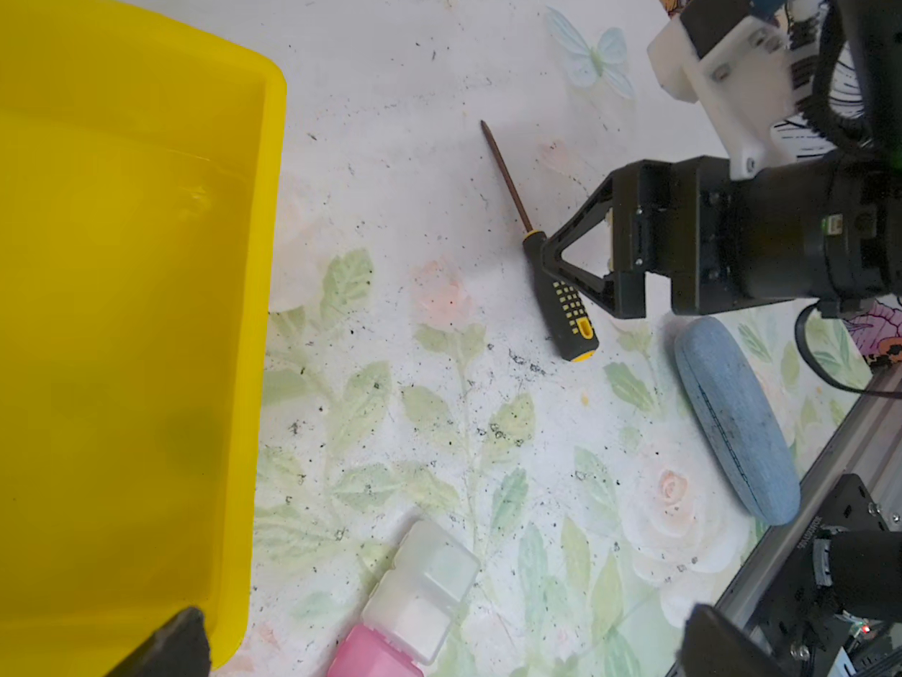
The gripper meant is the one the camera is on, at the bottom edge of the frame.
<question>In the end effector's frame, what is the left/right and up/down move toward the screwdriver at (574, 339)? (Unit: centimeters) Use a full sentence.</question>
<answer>The in-plane displacement from the gripper axis to the screwdriver at (574, 339) amounts to 8.0 centimeters right and 4.3 centimeters down.</answer>
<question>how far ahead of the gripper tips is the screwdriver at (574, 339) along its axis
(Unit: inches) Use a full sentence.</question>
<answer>Ignoring sideways offset, the screwdriver at (574, 339) is ahead of the fingertips along the gripper's axis by 9.2 inches.</answer>
